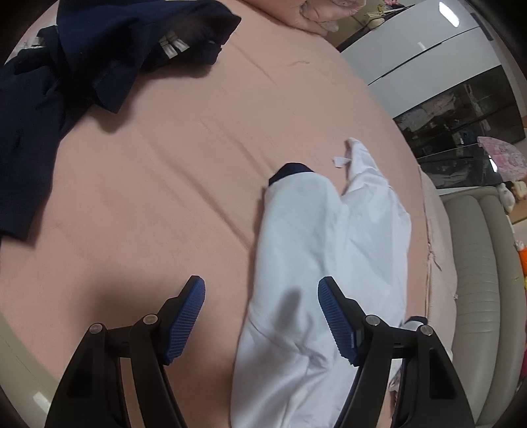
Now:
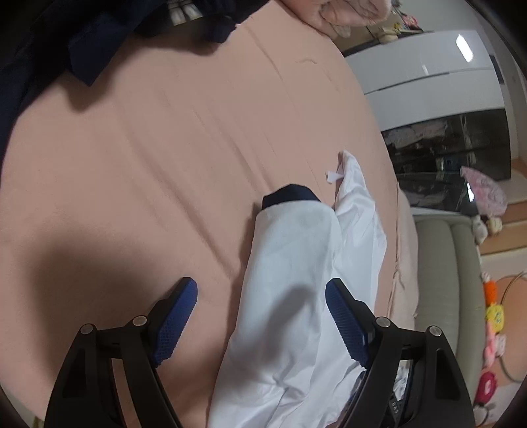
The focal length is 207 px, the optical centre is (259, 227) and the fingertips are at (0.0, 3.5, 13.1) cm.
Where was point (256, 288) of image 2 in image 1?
[267, 252]
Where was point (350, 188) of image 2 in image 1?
[360, 170]
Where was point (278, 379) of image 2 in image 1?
[300, 344]
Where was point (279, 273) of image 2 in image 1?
[286, 236]
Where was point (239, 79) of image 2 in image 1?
[235, 91]
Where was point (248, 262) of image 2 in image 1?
[259, 232]
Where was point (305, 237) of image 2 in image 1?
[305, 202]
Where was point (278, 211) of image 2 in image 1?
[278, 185]
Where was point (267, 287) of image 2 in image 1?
[277, 250]
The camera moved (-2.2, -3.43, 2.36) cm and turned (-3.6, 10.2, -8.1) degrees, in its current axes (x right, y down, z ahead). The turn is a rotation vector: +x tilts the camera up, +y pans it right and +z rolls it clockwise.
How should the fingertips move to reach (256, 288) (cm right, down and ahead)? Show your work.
Same point in image 1: (267, 252)
Lens distortion: small
Corrected for the turn = (267, 252) rotated by (3.6, -10.2, 8.1) degrees = (227, 237)
Parallax in y = 237 - 288 = -51 px
Pixels from centre = 237 - 227 = 10 px
Depth = (focal length × move down - pixels from centre × move ahead) / parallax = (207 × (-3.43) - 10 × 2.36) / (-51) = (-710.01 - 23.6) / (-51) = -733.61 / (-51) = 14.4 cm
Right of the camera ≈ -0.2 cm
Down from the camera ≈ 4.4 cm
From the fingertips = (right, down, depth) - fingertips = (-0.2, 4.4, 14.4) - (0.0, 3.5, 13.1) = (-0.2, 0.9, 1.3) cm
Between the fingers? maybe
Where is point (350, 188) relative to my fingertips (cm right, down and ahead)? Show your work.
Same point in image 1: (360, 170)
Lens distortion: too large to triangulate
Depth by eye ≈ 29.8 cm
Right of the camera ≈ 14.3 cm
Down from the camera ≈ -6.2 cm
From the fingertips = (right, down, depth) - fingertips = (14.3, -6.2, 29.8) - (0.0, 3.5, 13.1) = (14.3, -9.7, 16.7) cm
Between the fingers? no
